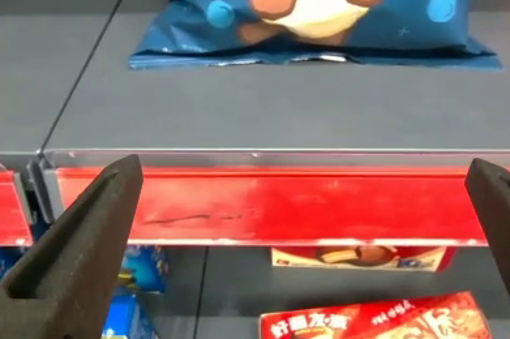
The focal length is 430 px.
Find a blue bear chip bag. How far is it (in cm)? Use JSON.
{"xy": [271, 5], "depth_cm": 22.0}
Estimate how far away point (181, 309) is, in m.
0.583
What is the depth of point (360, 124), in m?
0.221
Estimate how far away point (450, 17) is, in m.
0.225
